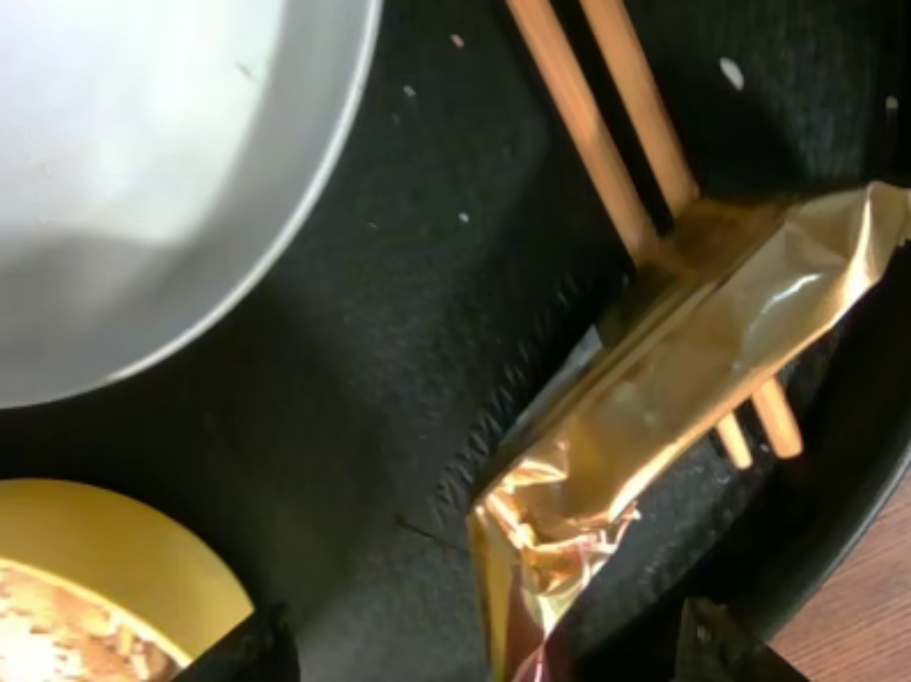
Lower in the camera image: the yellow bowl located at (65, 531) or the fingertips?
The fingertips are lower in the camera image.

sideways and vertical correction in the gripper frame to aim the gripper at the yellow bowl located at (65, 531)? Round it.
Left by 4 inches, down by 1 inch.

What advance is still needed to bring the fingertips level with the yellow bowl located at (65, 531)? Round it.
2 inches.

